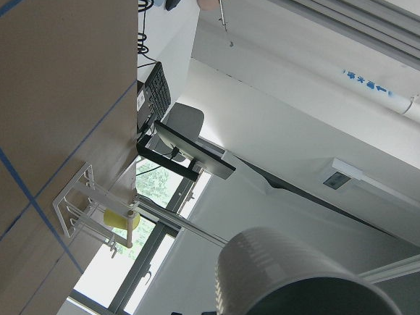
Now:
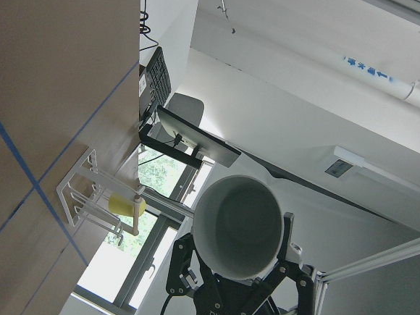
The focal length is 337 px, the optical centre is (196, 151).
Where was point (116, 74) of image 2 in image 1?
[113, 93]
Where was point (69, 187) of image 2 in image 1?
[65, 201]
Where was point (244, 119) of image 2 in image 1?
[244, 129]
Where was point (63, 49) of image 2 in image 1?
[61, 76]
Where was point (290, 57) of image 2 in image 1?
[290, 70]
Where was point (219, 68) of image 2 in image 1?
[220, 79]
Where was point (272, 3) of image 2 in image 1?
[274, 15]
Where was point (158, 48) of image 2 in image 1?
[158, 63]
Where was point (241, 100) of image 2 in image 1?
[241, 110]
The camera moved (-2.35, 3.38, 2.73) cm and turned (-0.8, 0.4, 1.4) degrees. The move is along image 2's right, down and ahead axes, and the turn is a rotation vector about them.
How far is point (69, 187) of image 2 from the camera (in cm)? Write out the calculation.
Same point in image 1: (65, 201)
Lens distortion: small
Without the rotation = (65, 201) rotated by (0.8, -0.4, -1.4) degrees = (64, 200)
Disparity in y = 200 - 187 = 13 px
Pixels from centre = 200 - 151 = 49 px
Depth = (focal length * move down - pixels from centre * move ahead) / disparity = (337 * 3.38 - 49 * 2.73) / 13 = (1139.06 - 133.77) / 13 = 1005.29 / 13 = 77.3 cm
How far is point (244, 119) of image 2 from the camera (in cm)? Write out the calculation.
Same point in image 1: (244, 129)
Lens distortion: small
Without the rotation = (244, 129) rotated by (0.8, -0.4, -1.4) degrees = (241, 123)
Disparity in y = 123 - 119 = 4 px, too small to triangulate
Estimated depth: about 284.7 cm
